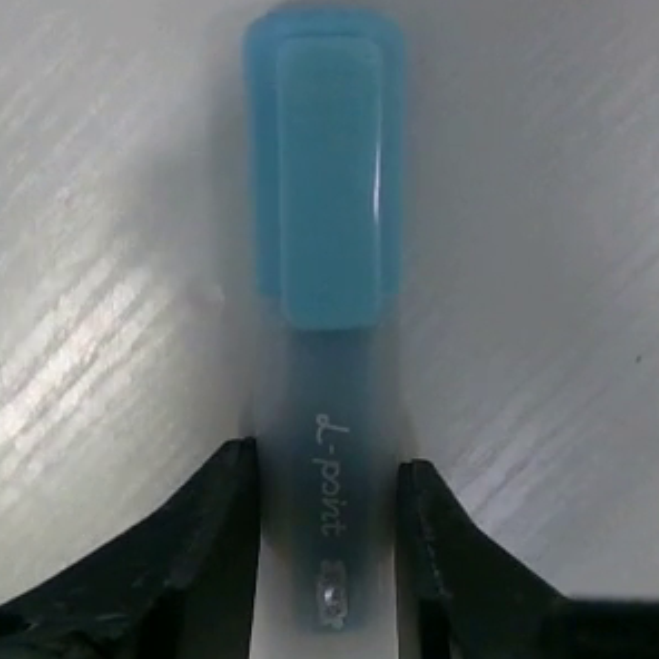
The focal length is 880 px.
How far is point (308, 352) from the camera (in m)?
0.14
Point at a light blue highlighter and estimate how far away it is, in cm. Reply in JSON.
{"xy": [321, 63], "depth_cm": 12.2}
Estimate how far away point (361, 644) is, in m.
0.15
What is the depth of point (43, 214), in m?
0.14
